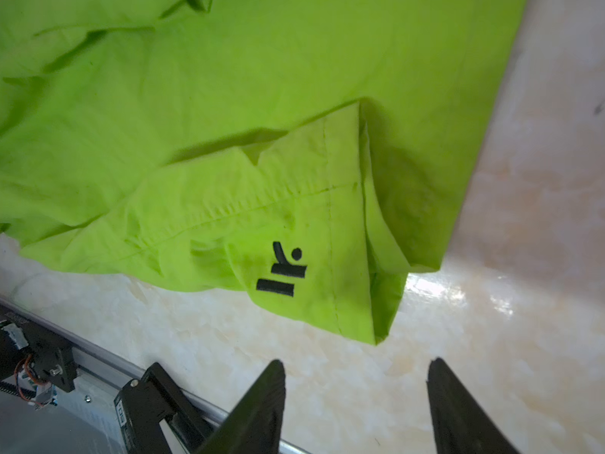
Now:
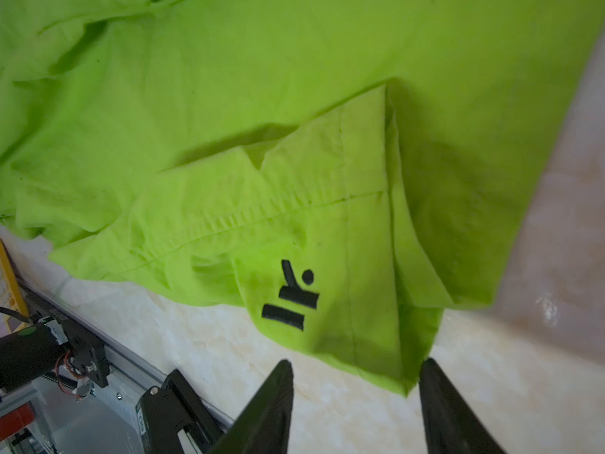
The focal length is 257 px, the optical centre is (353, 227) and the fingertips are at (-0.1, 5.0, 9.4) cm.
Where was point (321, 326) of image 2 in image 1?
[308, 291]
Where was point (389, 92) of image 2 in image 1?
[362, 108]
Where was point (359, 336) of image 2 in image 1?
[339, 298]
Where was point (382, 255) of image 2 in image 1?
[356, 231]
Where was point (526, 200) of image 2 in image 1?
[462, 192]
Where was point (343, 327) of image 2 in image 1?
[326, 291]
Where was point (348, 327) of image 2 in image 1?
[330, 291]
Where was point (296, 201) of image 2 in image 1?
[287, 192]
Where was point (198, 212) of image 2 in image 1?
[197, 202]
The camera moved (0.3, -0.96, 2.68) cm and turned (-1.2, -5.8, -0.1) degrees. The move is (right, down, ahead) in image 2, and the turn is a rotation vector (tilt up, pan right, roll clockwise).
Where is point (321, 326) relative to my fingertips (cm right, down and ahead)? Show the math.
Match in image 1: (308, 291)
Lens distortion: small
Corrected for the turn = (308, 291) rotated by (1.2, 5.8, 0.1) degrees = (334, 284)
Parallax in y = 284 − 326 = -42 px
Pixels from centre = 284 − 227 = 57 px
Depth = (focal length × move down − pixels from centre × move ahead) ÷ parallax = (257 × (-0.96) − 57 × 2.68) ÷ (-42) = (-246.72 − 152.76) ÷ (-42) = -399.48 ÷ (-42) = 9.5 cm
Right of the camera ≈ -1.2 cm
Down from the camera ≈ 3.4 cm
Offset = (right, down, depth) − fingertips = (-1.2, 3.4, 9.5) − (-0.1, 5.0, 9.4) = (-1.1, -1.6, 0.1) cm
If I closed now, would that point be between the fingertips? maybe
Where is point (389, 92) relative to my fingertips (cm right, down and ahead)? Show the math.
Match in image 1: (362, 108)
Lens distortion: small
Corrected for the turn = (362, 108) rotated by (1.2, 5.8, 0.1) degrees = (389, 100)
Parallax in y = 100 − 92 = 8 px, too small to triangulate
Depth by eye ≈ 10.4 cm
Right of the camera ≈ 1.4 cm
Down from the camera ≈ -5.1 cm
Offset = (right, down, depth) − fingertips = (1.4, -5.1, 10.4) − (-0.1, 5.0, 9.4) = (1.5, -10.1, 1.0) cm
If I closed now, would that point be between the fingertips? no
